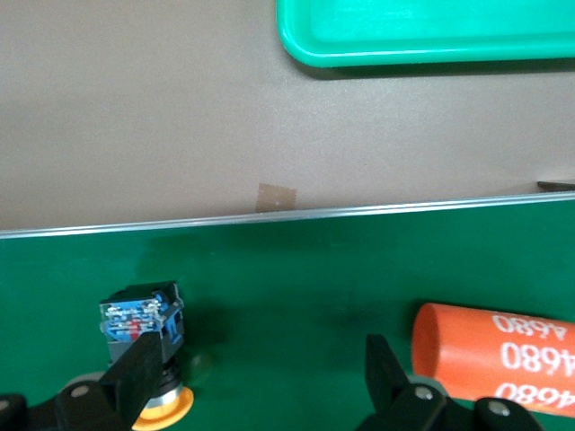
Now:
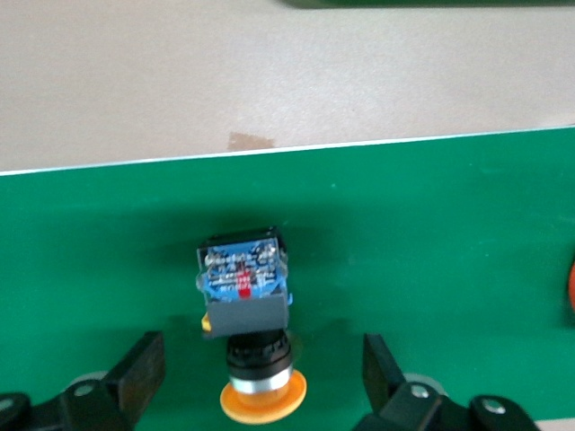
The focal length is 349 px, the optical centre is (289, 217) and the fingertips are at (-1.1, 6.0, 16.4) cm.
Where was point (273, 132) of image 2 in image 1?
[296, 183]
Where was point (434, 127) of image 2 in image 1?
[437, 179]
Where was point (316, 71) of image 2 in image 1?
[335, 132]
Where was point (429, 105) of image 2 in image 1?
[434, 160]
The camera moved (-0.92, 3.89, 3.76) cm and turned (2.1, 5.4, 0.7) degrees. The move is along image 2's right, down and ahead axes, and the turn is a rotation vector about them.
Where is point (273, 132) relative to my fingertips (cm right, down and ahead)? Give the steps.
In image 1: (296, 183)
Lens distortion: small
Without the rotation = (296, 183) rotated by (-2.1, -5.4, -0.7) degrees = (263, 196)
Disparity in y = 196 - 132 = 64 px
Pixels from centre = 196 - 217 = -21 px
Depth = (focal length * move down - pixels from centre * move ahead) / disparity = (349 * 3.89 - (-21) * 3.76) / 64 = (1357.61 - (-78.96)) / 64 = 1436.57 / 64 = 22.4 cm
Right of the camera = (x - centre x) * depth / focal length = (273 - 289) * 22.4 / 349 = -1.0 cm
Down from the camera = (y - centre y) * depth / focal length = (132 - 217) * 22.4 / 349 = -5.5 cm
Offset = (right, down, depth) - fingertips = (-1.0, -5.5, 22.4) - (-1.1, 6.0, 16.4) = (0.1, -11.5, 6.0) cm
Between the fingers? no
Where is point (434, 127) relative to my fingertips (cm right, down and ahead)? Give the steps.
In image 1: (437, 179)
Lens distortion: small
Without the rotation = (437, 179) rotated by (-2.1, -5.4, -0.7) degrees = (399, 191)
Disparity in y = 191 - 127 = 64 px
Pixels from centre = 191 - 217 = -26 px
Depth = (focal length * move down - pixels from centre * move ahead) / disparity = (349 * 3.89 - (-26) * 3.76) / 64 = (1357.61 - (-97.76)) / 64 = 1455.37 / 64 = 22.7 cm
Right of the camera = (x - centre x) * depth / focal length = (434 - 289) * 22.7 / 349 = 9.4 cm
Down from the camera = (y - centre y) * depth / focal length = (127 - 217) * 22.7 / 349 = -5.9 cm
Offset = (right, down, depth) - fingertips = (9.4, -5.9, 22.7) - (-1.1, 6.0, 16.4) = (10.5, -11.9, 6.3) cm
Between the fingers? no
